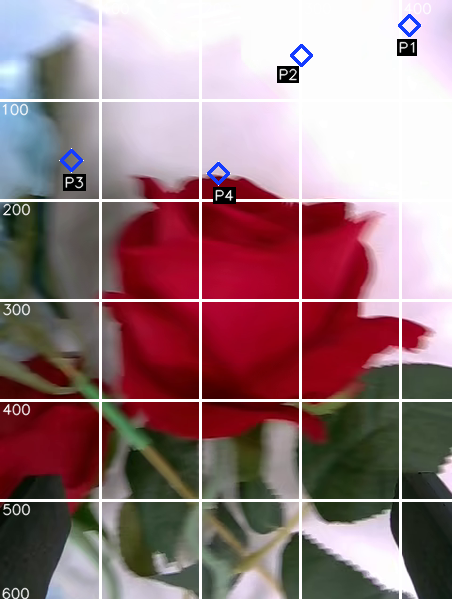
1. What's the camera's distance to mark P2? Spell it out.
five inches
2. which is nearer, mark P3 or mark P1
mark P1
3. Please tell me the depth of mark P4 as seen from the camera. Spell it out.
five inches
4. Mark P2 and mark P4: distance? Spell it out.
two inches
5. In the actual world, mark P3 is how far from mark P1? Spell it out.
five inches
